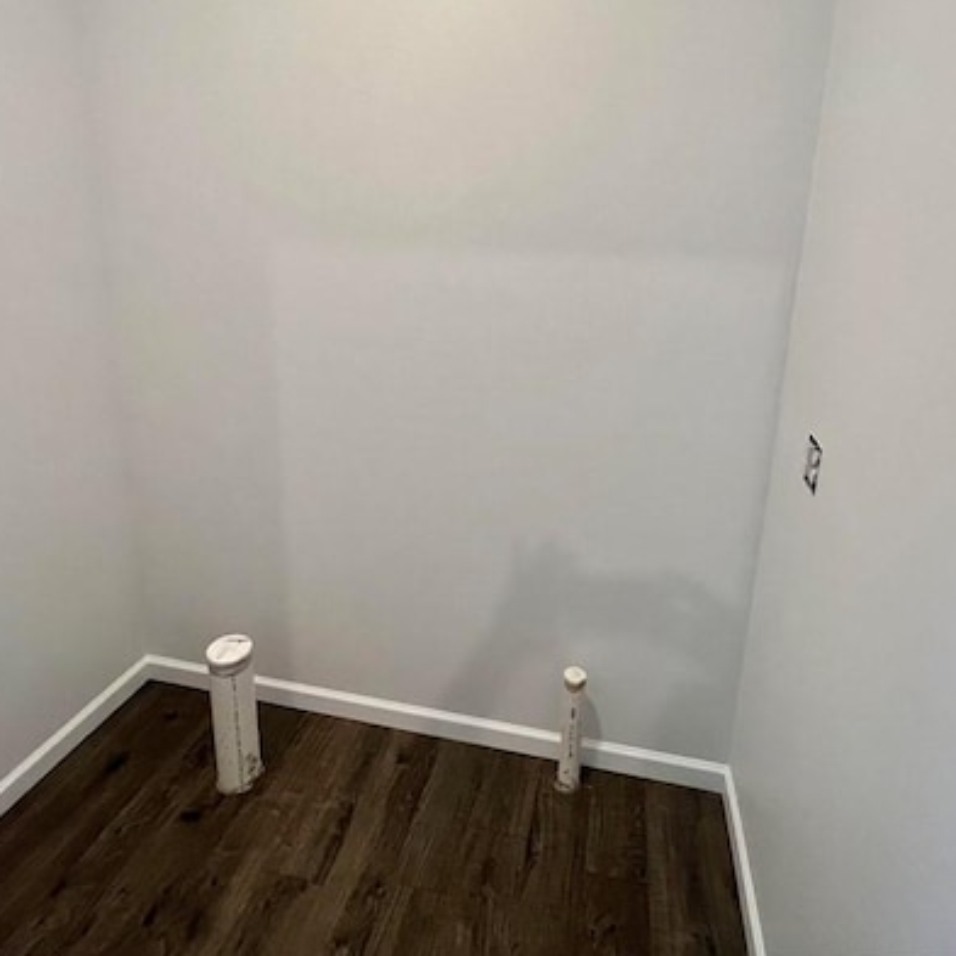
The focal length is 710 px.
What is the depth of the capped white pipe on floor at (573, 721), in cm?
188.9
